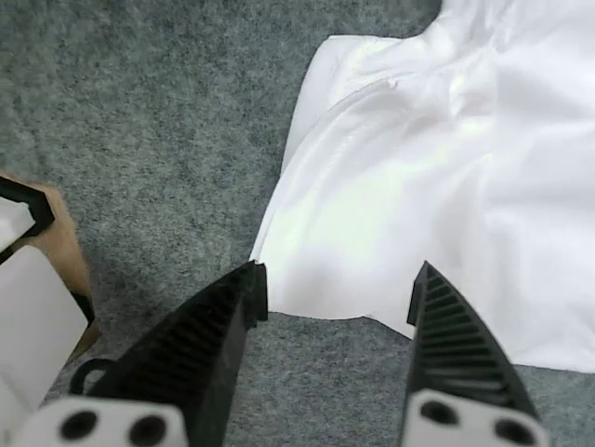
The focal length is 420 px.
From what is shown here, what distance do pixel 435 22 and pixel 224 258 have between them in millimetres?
121

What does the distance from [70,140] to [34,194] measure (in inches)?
1.08

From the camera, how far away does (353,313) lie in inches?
6.76

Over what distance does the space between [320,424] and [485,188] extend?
0.156m

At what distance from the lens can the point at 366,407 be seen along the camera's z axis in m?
0.230

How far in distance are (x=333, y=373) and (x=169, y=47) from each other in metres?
0.169

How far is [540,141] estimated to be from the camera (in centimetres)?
15.6

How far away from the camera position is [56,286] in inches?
6.13

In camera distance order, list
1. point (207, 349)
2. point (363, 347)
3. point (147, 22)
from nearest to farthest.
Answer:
point (207, 349), point (147, 22), point (363, 347)

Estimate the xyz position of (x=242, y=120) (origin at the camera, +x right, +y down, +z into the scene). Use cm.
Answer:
(-1.9, -3.6, 15.9)

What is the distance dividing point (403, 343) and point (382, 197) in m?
0.090

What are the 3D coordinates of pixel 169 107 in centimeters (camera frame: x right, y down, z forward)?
(-4.5, -4.0, 15.5)

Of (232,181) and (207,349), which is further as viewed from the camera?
(232,181)

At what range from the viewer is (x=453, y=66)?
141 mm

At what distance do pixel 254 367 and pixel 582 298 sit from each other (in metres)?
0.149

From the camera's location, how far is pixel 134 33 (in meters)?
0.144

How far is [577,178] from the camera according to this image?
16.1 cm

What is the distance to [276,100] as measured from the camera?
156 millimetres

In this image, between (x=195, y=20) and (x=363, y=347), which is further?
(x=363, y=347)

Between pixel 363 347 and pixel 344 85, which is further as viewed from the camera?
pixel 363 347

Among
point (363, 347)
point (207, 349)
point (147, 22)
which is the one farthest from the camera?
point (363, 347)

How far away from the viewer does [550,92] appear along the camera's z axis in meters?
0.146

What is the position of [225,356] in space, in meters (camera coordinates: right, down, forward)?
(-0.015, 0.032, 0.098)
